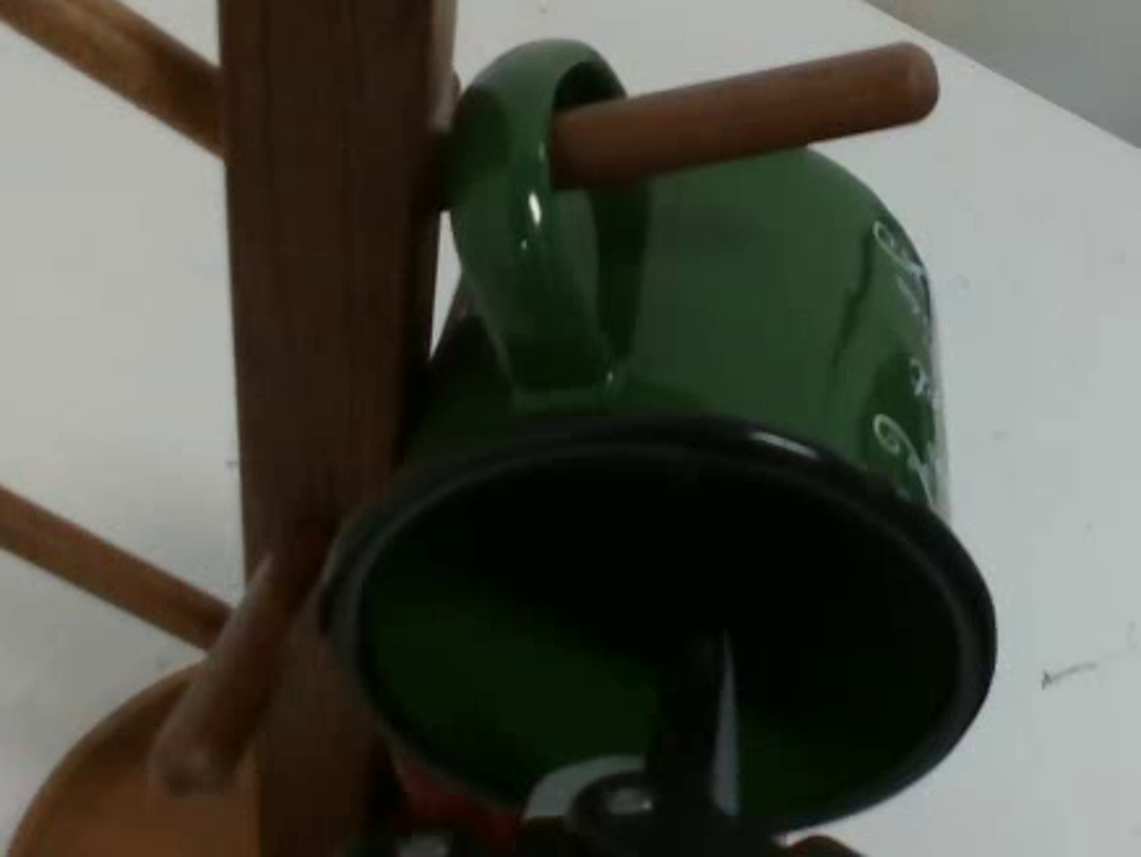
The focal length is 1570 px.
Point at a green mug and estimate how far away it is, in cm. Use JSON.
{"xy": [678, 423], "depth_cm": 18.4}
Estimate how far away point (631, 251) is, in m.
0.201
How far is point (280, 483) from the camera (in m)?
0.228
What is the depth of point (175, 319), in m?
0.491
